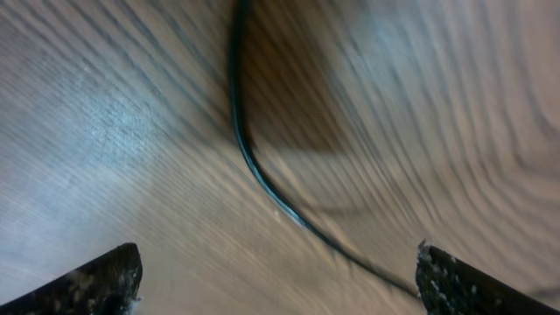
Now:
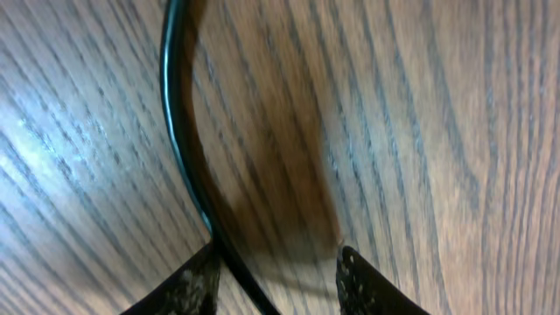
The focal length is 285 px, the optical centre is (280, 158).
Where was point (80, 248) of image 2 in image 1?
[203, 97]
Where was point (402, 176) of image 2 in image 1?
out of view
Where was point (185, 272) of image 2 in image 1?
on the gripper
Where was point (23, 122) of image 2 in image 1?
out of view
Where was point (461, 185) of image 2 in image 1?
out of view
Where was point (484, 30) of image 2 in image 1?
out of view
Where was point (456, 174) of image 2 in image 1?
out of view
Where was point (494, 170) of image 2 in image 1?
out of view
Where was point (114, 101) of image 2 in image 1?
out of view
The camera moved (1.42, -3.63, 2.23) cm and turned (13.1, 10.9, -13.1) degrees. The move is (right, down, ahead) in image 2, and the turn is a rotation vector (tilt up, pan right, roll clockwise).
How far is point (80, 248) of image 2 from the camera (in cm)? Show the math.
Match in image 1: (203, 97)
Lens distortion: small
Without the rotation = (203, 97) rotated by (-13.1, -10.9, 13.1) degrees = (154, 138)
Disparity in y = 138 − 248 = -110 px
Pixels from centre = 138 − 158 = -20 px
Depth = (focal length × move down − pixels from centre × move ahead) ÷ disparity = (285 × (-3.63) − (-20) × 2.23) ÷ (-110) = (-1034.55 − (-44.6)) ÷ (-110) = -989.95 ÷ (-110) = 9.0 cm
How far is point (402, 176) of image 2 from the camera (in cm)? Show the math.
Match in image 1: out of view, so can't triangulate
Depth ≈ 9.3 cm
